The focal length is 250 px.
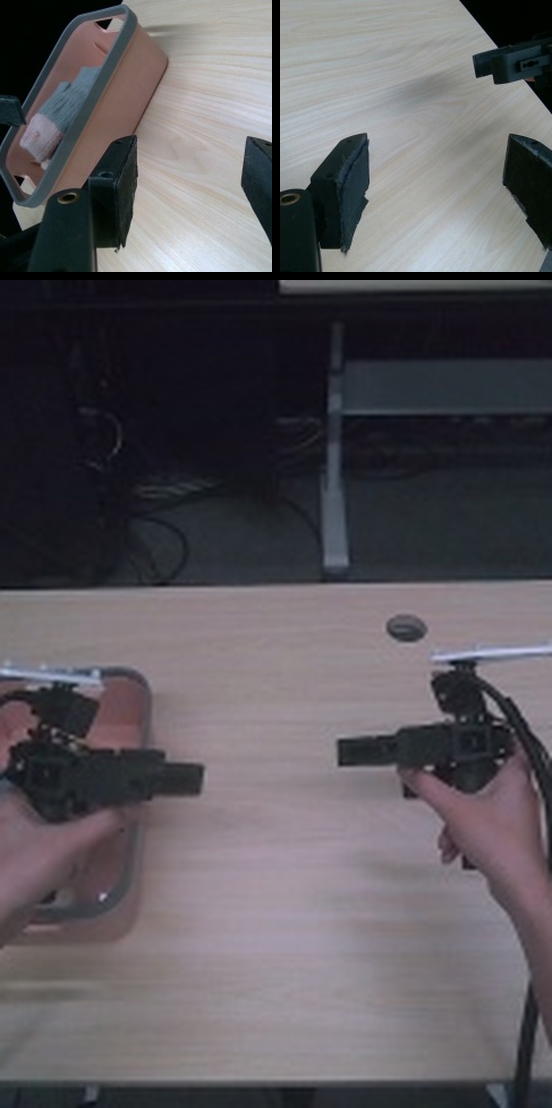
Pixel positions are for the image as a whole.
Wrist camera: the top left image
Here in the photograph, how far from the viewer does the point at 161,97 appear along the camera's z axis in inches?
12.95

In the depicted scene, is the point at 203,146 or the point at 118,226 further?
the point at 203,146

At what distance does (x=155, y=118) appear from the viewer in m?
0.322

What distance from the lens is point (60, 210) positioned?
66mm

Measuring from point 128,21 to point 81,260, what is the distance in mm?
280

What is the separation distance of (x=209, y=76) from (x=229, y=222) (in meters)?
0.166

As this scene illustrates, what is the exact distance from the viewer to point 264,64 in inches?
9.25

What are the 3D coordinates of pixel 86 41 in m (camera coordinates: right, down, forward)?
(-0.084, -0.165, 0.442)

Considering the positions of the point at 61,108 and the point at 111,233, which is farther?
the point at 61,108

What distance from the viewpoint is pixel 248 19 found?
272mm

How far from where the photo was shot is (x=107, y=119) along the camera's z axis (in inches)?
11.95

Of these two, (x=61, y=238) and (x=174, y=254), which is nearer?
(x=61, y=238)

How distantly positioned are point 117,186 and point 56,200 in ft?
0.056

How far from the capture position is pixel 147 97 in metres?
0.335

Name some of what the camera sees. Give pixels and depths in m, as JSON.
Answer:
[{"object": "bin", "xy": [121, 102], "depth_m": 0.310}]

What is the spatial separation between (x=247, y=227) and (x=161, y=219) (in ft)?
0.303

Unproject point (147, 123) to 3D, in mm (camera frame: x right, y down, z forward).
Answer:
(17, -17, 330)

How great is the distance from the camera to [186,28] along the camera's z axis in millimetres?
348
